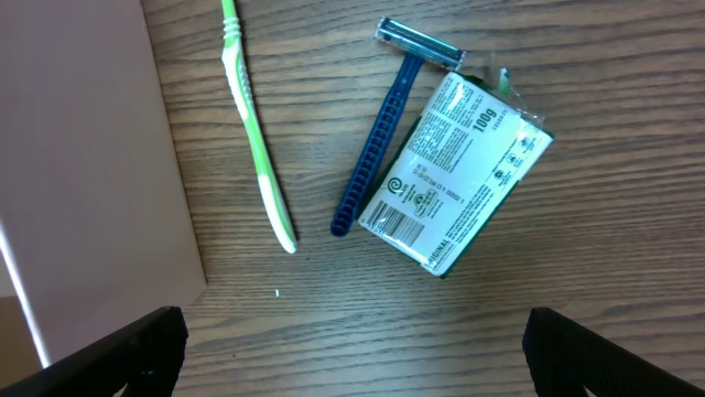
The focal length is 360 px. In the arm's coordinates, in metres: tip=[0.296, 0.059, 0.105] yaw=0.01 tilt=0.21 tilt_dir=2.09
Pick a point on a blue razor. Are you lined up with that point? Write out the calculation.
Blue razor: pixel (424, 49)
Where the gripper would land: (368, 223)
Offset right in the image ~ 0.025 m
Offset up in the image ~ 0.084 m
Image right, in the arm's axes = (cos(yaw), sin(yaw)) = (cos(0.01), sin(0.01)) = (1.000, 0.010)
Image up, in the arm's axes = (-sin(yaw), cos(yaw)) = (-0.010, 1.000)
Move = offset right * image right + offset up * image up = 0.025 * (1.000, 0.010) + 0.084 * (-0.010, 1.000) = (0.024, 0.084) m
New position = tip + move = (0.296, 0.059) + (0.024, 0.084) = (0.320, 0.143) m
Distance to move = sqrt(0.024**2 + 0.084**2) = 0.087 m
Lined up (within 0.02 m)? 0.087 >= 0.02, so no
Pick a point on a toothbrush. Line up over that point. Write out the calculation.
Toothbrush: pixel (234, 56)
Where the gripper would land: (368, 223)
Offset right in the image ~ -0.072 m
Offset up in the image ~ 0.082 m
Image right, in the arm's axes = (cos(yaw), sin(yaw)) = (cos(0.01), sin(0.01)) = (1.000, 0.010)
Image up, in the arm's axes = (-sin(yaw), cos(yaw)) = (-0.010, 1.000)
Move = offset right * image right + offset up * image up = -0.072 * (1.000, 0.010) + 0.082 * (-0.010, 1.000) = (-0.073, 0.081) m
New position = tip + move = (0.296, 0.059) + (-0.073, 0.081) = (0.223, 0.140) m
Distance to move = sqrt((-0.073)**2 + 0.081**2) = 0.109 m
Lined up before moving (within 0.02 m)? 0.109 >= 0.02, so no
